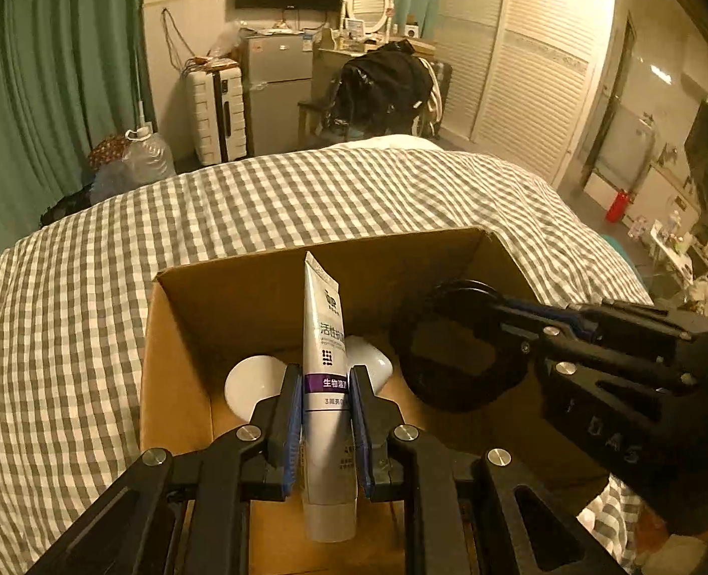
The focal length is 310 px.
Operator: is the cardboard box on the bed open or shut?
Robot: open
Operator: Let me know the depth of the white toothpaste tube at pixel (324, 350). Measure in cm. Roughly is fine. Write numbers in words.
Robot: Eleven centimetres.
Operator: Depth order question: does the small fridge at pixel (277, 89) come after the point at (367, 187) going away from the camera? Answer yes or no.
Robot: Yes.
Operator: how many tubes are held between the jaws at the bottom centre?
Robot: just one
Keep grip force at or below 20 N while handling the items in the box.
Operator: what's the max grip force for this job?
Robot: The max grip force is 20 N.
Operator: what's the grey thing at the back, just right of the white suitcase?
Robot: It's a small fridge.
